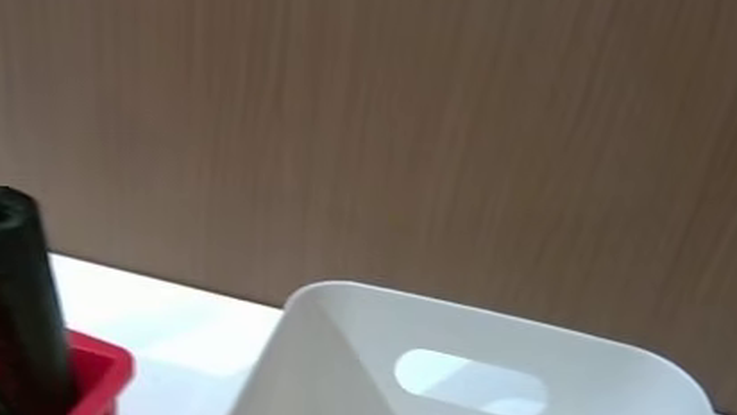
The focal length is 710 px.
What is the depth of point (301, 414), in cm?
38.0
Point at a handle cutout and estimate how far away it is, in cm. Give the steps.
Position in the image: (480, 387)
Endpoints: (395, 365), (546, 403)
Size in pixels = sqrt((546 - 395)^2 + (403 - 365)^2) = 156 px
Real size: about 8.0 cm
Distance from the camera = focal length * real size / size in pixels = 710 * 8.0 / 156 = 36.4 cm
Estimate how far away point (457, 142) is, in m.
0.460
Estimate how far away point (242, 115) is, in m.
0.489
